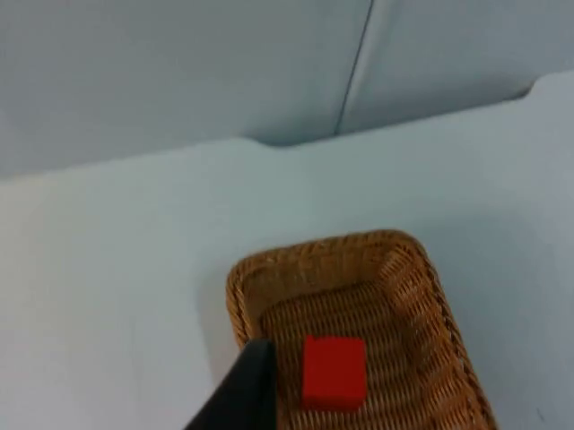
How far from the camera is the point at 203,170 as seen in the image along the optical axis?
600mm

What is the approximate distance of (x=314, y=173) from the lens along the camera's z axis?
615 millimetres

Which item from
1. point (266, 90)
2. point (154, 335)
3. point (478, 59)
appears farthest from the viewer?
point (478, 59)

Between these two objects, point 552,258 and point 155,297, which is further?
point 552,258

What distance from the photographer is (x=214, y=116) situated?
59.0cm

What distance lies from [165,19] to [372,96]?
0.921ft

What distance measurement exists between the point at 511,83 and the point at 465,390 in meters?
0.462

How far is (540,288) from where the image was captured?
0.579 metres

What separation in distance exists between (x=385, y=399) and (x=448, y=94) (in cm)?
41.2

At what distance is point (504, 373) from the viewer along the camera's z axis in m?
0.528

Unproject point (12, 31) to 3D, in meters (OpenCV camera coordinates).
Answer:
(-0.213, -0.148, 0.425)

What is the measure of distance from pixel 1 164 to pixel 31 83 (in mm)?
113

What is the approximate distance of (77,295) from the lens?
1.697ft

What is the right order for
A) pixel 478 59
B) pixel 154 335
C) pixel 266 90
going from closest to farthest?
pixel 154 335 < pixel 266 90 < pixel 478 59

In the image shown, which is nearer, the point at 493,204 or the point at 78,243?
the point at 78,243

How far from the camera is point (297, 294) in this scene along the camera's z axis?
52.5cm

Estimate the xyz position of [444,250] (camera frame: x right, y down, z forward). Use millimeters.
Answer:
(164, 27, 588)

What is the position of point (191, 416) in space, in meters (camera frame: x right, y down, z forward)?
(-0.085, 0.165, 0.477)

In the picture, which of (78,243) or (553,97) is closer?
(78,243)

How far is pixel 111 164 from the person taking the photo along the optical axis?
23.20 inches

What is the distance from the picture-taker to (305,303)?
1.726 ft

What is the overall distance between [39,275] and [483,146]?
20.11 inches

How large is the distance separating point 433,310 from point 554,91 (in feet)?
1.345
